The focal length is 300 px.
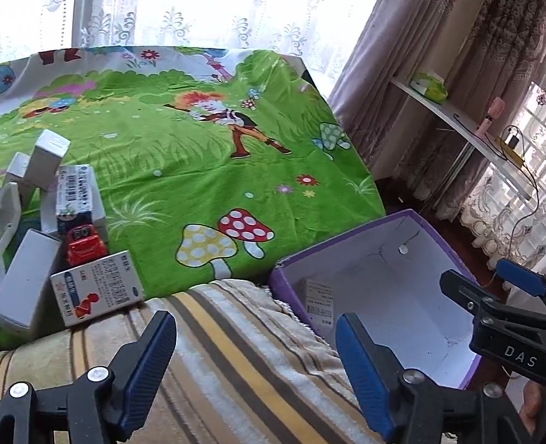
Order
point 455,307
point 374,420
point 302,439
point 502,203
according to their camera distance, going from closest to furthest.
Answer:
1. point 374,420
2. point 302,439
3. point 455,307
4. point 502,203

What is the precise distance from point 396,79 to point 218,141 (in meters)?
0.880

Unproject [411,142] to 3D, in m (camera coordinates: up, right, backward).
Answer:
(0.470, 0.818, -1.565)

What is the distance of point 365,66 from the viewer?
92.2 cm

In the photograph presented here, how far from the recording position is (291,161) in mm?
465

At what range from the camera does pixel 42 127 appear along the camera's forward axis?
1.172 ft

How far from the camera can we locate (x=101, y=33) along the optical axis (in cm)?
52.8

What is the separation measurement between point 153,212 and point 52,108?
13.97 inches

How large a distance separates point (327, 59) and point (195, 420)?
1159 millimetres

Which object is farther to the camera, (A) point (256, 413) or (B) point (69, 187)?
(B) point (69, 187)

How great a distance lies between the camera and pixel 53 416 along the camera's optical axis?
50mm

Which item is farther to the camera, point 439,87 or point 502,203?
point 502,203

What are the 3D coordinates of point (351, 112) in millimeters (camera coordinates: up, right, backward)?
(418, 303, -1051)

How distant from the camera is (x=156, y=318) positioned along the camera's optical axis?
0.100 m

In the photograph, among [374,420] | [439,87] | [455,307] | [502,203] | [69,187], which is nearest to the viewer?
[374,420]

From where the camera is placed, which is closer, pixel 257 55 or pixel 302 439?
pixel 302 439

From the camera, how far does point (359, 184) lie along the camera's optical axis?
1.587 ft

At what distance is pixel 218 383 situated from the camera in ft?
0.446

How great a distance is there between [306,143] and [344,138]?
74 millimetres

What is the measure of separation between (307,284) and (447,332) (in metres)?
0.295

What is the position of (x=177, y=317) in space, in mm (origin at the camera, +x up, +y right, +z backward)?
(-64, -64, -184)

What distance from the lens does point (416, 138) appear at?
154.2cm

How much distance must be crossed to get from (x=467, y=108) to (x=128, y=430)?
176.7 centimetres
